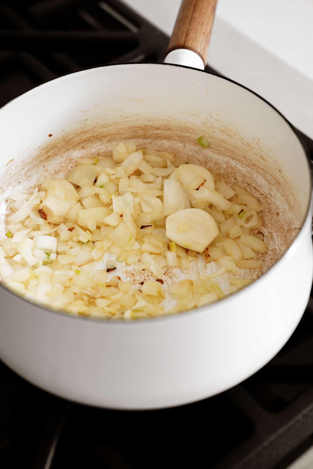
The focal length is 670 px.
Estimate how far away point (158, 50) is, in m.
0.504
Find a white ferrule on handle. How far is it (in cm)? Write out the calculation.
Position in the image: (185, 58)
Edges: (166, 55), (202, 62)
Size in the image = sqrt((202 - 166)^2 + (62 - 55)^2) = 37 px
Actual size ≈ 2.3 cm
Depth = focal length * actual size / size in the image = 670 * 2.3 / 37 = 41.6 cm
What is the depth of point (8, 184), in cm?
43.6
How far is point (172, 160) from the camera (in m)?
0.469
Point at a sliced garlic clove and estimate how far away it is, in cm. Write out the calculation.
Position in the image: (191, 229)
Edges: (165, 224), (218, 234)
Size in the image = sqrt((218 - 165)^2 + (234 - 224)^2) = 54 px
Actual size ≈ 3.3 cm
Depth = focal length * actual size / size in the image = 670 * 3.3 / 54 = 40.9 cm
